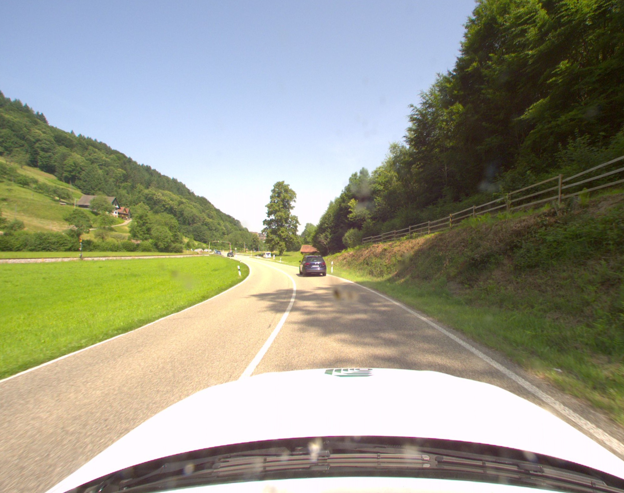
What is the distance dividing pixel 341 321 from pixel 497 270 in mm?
5937

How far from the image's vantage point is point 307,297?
445 inches

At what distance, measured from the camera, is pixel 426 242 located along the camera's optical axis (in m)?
17.8

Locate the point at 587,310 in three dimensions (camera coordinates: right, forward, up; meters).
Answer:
(5.11, 4.87, -1.17)

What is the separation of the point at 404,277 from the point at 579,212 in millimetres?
9824

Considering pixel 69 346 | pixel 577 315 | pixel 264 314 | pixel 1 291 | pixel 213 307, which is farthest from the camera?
pixel 1 291

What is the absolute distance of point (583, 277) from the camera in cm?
547

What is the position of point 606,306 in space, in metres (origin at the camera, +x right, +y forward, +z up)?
(5.20, 4.60, -1.03)

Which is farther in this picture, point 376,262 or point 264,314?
point 376,262

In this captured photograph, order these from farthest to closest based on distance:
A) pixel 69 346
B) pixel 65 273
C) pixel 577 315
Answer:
1. pixel 65 273
2. pixel 69 346
3. pixel 577 315

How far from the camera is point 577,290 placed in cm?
547

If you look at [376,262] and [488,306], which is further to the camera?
[376,262]

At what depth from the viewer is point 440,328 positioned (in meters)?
5.69

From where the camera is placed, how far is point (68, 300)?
66.3 feet

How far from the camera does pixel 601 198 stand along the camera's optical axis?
7.30 meters

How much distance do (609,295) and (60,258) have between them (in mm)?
86401

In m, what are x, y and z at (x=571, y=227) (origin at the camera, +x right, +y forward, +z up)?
(6.48, 6.67, 0.47)

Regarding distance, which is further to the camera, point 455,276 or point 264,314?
point 455,276

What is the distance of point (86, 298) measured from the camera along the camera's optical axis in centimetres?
2129

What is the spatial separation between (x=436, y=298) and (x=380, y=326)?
378 cm

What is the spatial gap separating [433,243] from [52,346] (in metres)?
15.7

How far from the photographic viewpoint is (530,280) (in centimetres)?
717

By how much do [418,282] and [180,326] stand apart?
10.5 m
